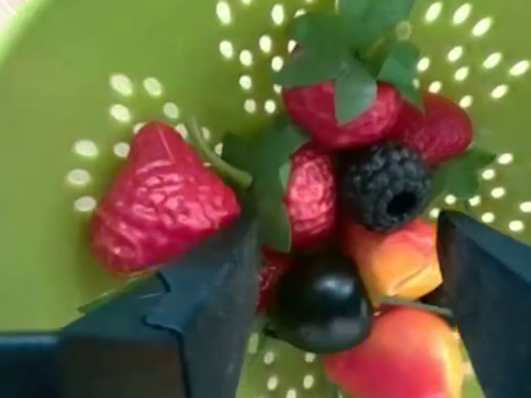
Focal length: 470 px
Euclidean distance, fingertips → the strawberry at pixel (170, 203)?

4.3 centimeters.

Wrist camera view: which way, up or down, to aim the gripper at the dark berry at pixel (385, 180)?

Up.

Estimate the sideways and vertical offset of the lime-green perforated bowl at pixel (145, 41) from the gripper's line of sight.

4.4 centimeters left / 4.4 centimeters up.

In this picture, how far from the camera is the lime-green perforated bowl at pixel (145, 41)?

9.5 centimeters.

